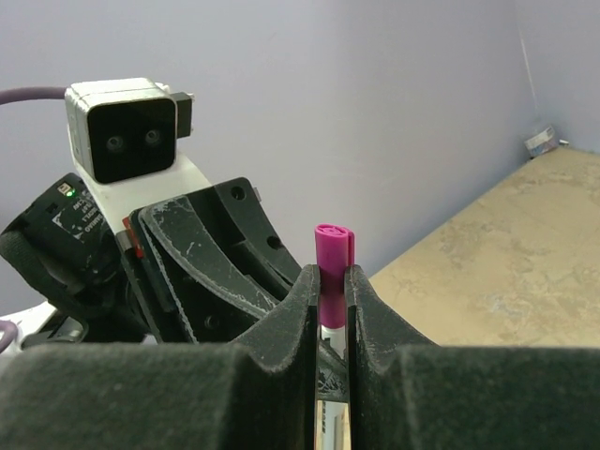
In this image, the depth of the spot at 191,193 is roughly 21 centimetres.
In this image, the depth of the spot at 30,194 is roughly 59 centimetres.
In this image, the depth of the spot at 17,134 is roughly 56 centimetres.
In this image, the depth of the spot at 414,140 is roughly 72 centimetres.
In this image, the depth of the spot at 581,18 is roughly 59 centimetres.
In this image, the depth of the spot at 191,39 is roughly 58 centimetres.
